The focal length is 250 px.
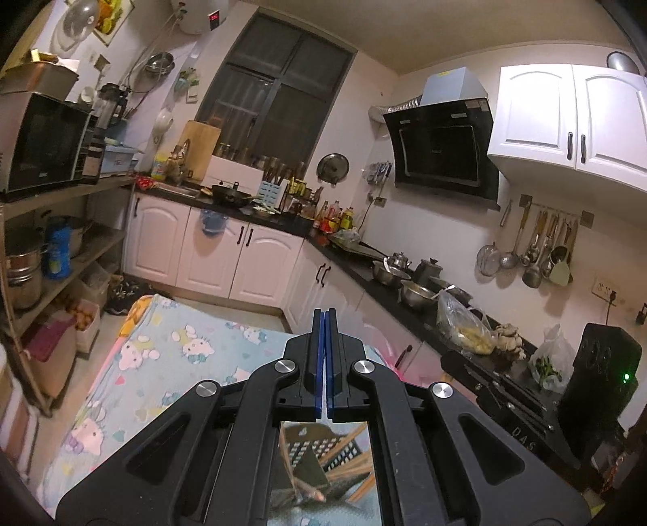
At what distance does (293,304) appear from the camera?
5.656ft

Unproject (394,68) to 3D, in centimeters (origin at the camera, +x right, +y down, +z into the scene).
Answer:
(79.0, -208.4, 208.6)

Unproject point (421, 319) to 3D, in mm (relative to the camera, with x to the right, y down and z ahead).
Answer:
(332, 209, 781)

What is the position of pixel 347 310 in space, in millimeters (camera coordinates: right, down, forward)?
(119, 249, 1158)

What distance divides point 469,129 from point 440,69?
4.124ft

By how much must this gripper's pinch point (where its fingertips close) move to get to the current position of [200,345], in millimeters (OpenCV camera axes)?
(-300, 181, 405)

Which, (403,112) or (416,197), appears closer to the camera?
(403,112)

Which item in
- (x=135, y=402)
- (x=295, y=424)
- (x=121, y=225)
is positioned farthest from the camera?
(x=121, y=225)

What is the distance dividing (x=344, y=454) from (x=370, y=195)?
2096 millimetres

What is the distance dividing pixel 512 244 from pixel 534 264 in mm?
168

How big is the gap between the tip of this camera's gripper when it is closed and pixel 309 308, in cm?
141.0

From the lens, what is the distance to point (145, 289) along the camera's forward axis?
1391mm

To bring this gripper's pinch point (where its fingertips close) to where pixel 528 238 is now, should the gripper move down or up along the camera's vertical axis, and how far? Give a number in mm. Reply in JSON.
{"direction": "up", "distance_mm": 129}

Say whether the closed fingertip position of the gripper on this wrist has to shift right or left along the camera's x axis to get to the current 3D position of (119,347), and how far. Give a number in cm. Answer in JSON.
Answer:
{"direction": "left", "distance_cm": 44.0}

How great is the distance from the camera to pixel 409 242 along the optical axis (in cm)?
164.5

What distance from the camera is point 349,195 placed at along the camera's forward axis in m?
2.378

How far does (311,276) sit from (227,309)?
702 mm

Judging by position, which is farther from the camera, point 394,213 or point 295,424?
point 394,213

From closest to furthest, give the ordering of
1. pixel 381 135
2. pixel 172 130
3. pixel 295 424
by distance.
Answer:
pixel 295 424, pixel 172 130, pixel 381 135

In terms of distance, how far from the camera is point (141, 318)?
491 mm

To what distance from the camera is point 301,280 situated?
1.686 m

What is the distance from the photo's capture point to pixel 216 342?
0.575m

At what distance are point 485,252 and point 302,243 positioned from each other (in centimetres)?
122.1

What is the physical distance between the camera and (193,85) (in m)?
1.516

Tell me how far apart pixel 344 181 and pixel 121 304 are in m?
2.133

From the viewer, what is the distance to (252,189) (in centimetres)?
205.4

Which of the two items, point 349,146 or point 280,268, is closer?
point 280,268
